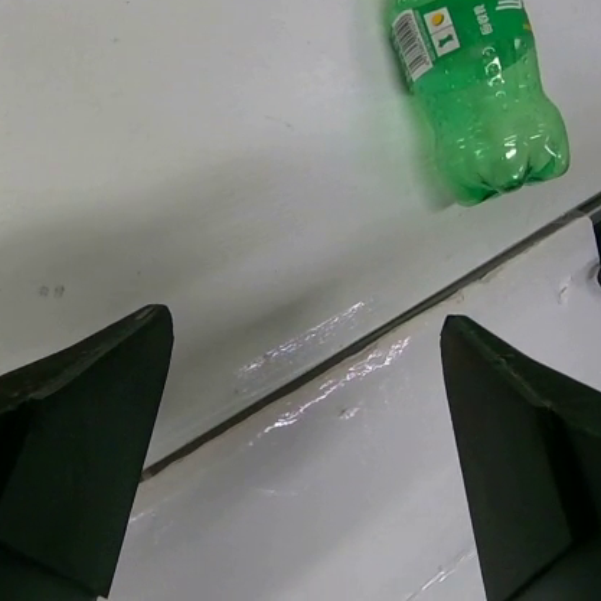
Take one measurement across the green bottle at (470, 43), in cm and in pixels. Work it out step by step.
True size ≈ 6.1 cm
Opposite edges: (402, 66), (529, 24)
Size in the image = sqrt((529 - 402)^2 + (66 - 24)^2) = 134 px
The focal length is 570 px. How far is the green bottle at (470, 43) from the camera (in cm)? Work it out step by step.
Depth = focal length * true size / size in the image = 570 * 6.1 / 134 = 25.9 cm
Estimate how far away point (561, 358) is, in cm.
36.9
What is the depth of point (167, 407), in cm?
23.6
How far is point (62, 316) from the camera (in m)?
0.21
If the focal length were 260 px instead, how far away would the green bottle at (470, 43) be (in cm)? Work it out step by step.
Depth = focal length * true size / size in the image = 260 * 6.1 / 134 = 11.8 cm
